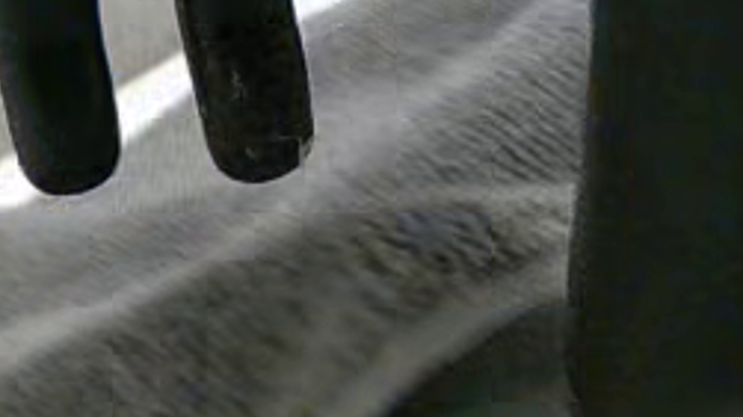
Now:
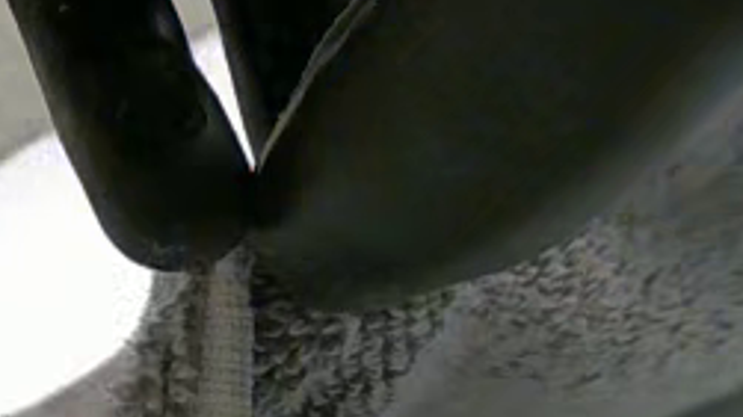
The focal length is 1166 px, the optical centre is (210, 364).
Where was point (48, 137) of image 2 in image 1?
hidden
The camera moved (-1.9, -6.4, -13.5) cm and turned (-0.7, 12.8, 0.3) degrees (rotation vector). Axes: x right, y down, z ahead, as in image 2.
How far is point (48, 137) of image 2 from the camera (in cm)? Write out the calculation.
Match in image 1: hidden, so can't triangulate
Depth by eye ≈ 83.6 cm
